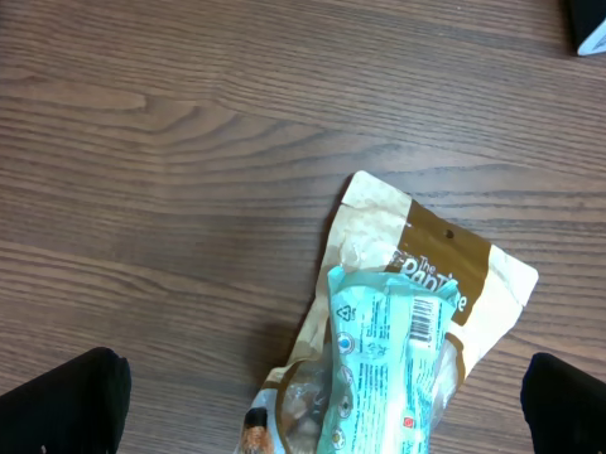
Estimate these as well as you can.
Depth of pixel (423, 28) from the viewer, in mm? 294 mm.
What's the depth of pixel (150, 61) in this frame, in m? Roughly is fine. 0.30 m.
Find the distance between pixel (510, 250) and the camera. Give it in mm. 291 mm.
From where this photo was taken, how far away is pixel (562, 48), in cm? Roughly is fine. 29 cm.
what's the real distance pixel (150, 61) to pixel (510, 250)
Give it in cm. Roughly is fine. 30 cm.
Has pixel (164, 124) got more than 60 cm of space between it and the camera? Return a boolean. False
